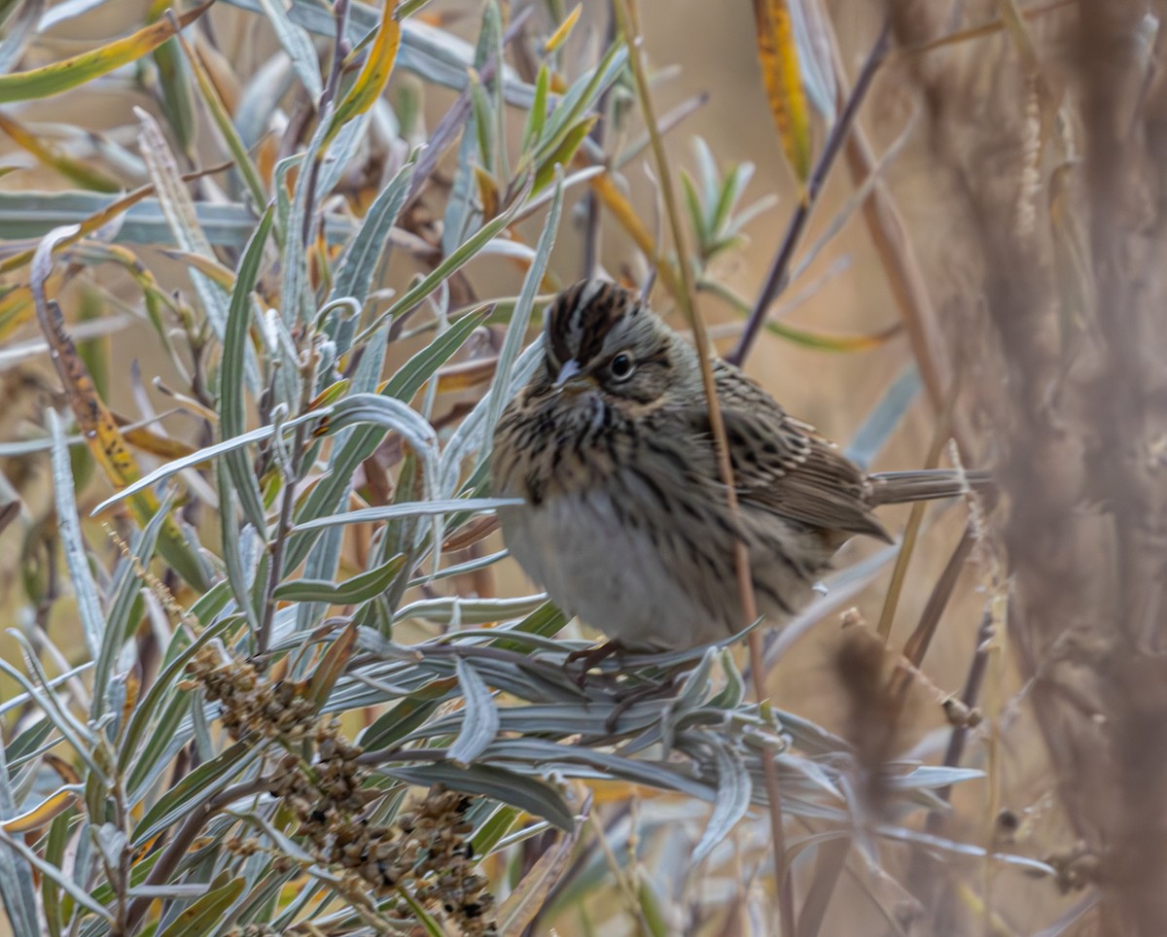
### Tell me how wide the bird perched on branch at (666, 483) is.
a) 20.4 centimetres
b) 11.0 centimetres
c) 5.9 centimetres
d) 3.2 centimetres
c)

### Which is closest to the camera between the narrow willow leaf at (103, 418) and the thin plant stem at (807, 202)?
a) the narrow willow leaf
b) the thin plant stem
a)

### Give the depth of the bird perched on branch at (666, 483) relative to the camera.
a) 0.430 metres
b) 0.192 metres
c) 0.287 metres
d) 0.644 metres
a)

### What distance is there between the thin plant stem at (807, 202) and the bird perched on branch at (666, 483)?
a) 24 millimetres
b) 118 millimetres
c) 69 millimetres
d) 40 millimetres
c)

